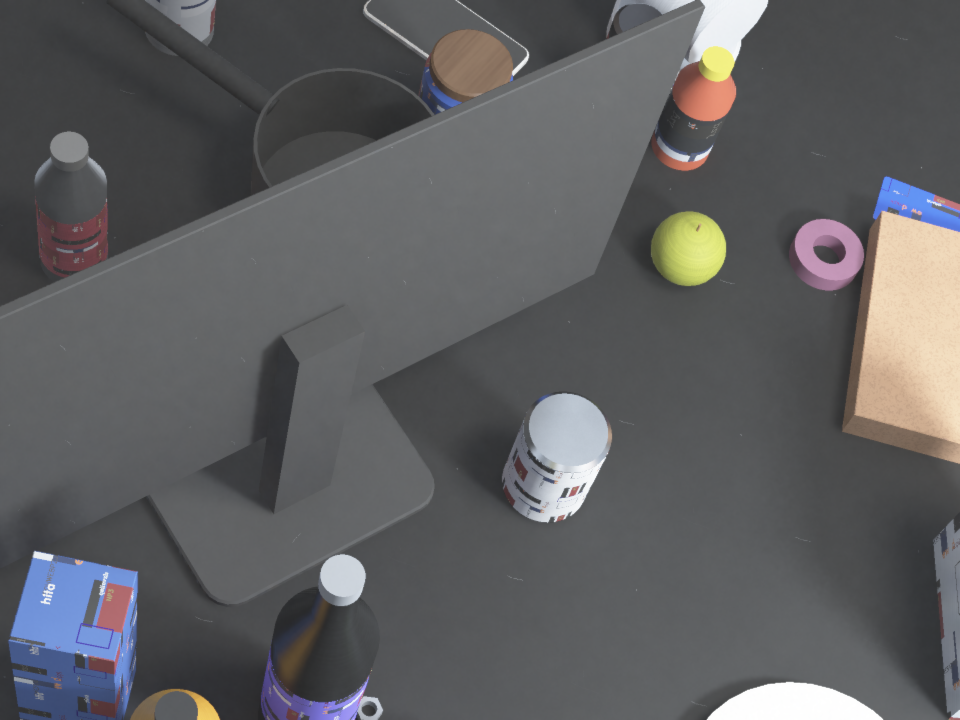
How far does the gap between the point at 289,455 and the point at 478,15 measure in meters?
0.580

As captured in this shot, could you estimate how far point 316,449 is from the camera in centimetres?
154.2

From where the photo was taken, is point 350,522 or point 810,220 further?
point 810,220

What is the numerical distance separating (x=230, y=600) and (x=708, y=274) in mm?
528

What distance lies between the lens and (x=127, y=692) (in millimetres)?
1502

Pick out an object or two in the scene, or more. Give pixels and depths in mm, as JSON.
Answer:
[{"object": "monitor", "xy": [296, 316], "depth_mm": 1376}, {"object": "box", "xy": [74, 640], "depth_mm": 1326}]

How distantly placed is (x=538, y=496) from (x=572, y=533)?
0.064 metres

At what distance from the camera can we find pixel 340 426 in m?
1.530

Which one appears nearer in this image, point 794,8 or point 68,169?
point 68,169

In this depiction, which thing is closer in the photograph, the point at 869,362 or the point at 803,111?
the point at 869,362

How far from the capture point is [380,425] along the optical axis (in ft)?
5.469

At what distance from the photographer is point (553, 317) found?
69.20 inches

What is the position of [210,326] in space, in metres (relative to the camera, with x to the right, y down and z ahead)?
(-0.182, -0.023, 1.310)

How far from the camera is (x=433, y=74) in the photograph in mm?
1717

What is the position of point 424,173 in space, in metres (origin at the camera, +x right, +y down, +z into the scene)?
(-0.037, -0.125, 1.303)

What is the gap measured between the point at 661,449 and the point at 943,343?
286mm

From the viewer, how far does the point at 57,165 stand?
155.7cm

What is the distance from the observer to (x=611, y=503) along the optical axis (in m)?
1.678
